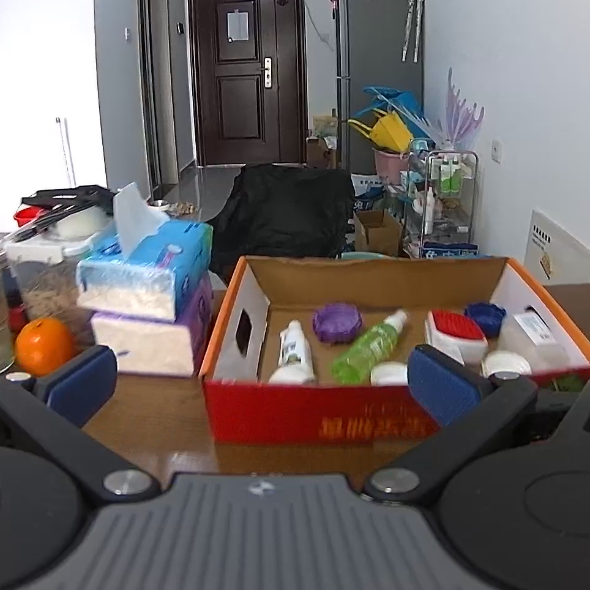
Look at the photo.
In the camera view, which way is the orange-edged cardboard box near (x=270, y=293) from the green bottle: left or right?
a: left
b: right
a
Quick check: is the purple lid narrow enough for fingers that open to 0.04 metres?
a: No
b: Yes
a
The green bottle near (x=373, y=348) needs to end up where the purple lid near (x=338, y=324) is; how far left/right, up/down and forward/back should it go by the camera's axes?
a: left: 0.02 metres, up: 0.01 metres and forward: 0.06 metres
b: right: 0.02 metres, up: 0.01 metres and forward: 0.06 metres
a
